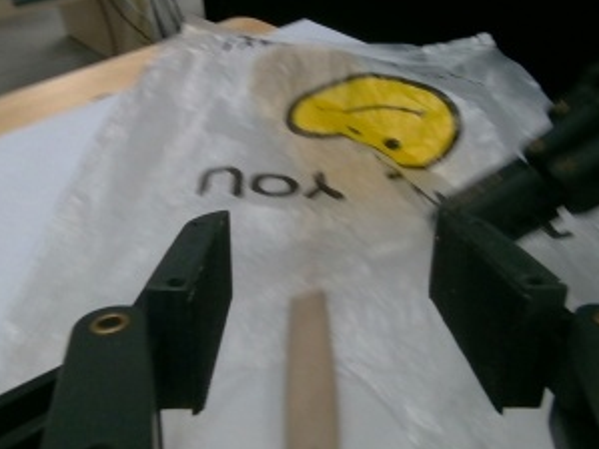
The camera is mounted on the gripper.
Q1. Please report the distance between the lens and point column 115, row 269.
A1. 9.4 inches

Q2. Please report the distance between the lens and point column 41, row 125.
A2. 13.0 inches

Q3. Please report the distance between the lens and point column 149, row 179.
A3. 11.3 inches

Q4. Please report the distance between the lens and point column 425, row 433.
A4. 7.4 inches

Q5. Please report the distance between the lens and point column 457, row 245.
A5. 3.5 inches

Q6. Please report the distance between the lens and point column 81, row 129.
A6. 12.9 inches

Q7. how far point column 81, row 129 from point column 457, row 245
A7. 12.7 inches

